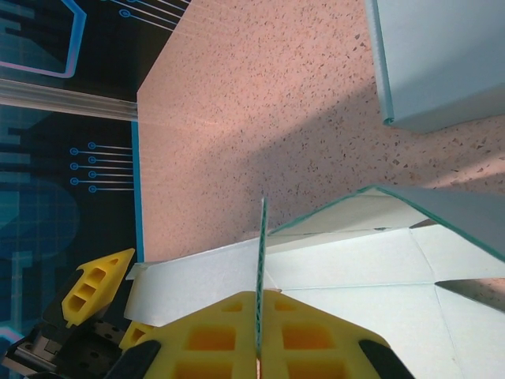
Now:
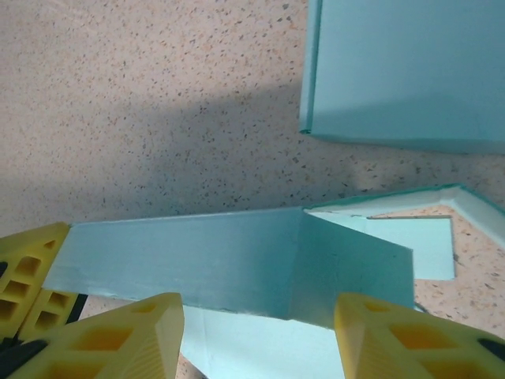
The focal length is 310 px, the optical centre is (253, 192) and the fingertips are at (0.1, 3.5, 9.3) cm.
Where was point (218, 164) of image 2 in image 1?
[324, 188]
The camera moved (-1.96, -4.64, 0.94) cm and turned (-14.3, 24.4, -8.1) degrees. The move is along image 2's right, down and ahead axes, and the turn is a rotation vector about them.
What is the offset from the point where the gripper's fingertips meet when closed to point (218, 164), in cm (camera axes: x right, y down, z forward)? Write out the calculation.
In image 1: (324, 188)
Lens distortion: small
Corrected for the turn = (324, 188) rotated by (14.3, -24.4, 8.1) degrees = (195, 109)
Disparity in y = 109 − 164 = -55 px
Pixels from centre = 109 − 192 = -83 px
Depth = (focal length × move down − pixels from centre × move ahead) / disparity = (310 × (-4.64) − (-83) × 0.94) / (-55) = (-1438.4 − (-78.02)) / (-55) = -1360.38 / (-55) = 24.7 cm
Right of the camera = (x − centre x) × depth / focal length = (218 − 253) × 24.7 / 310 = -2.8 cm
Down from the camera = (y − centre y) × depth / focal length = (164 − 192) × 24.7 / 310 = -2.2 cm
From the fingertips = (right, down, depth) − fingertips = (-2.8, -2.2, 24.7) − (0.1, 3.5, 9.3) = (-2.9, -5.7, 15.4) cm
Between the fingers? no
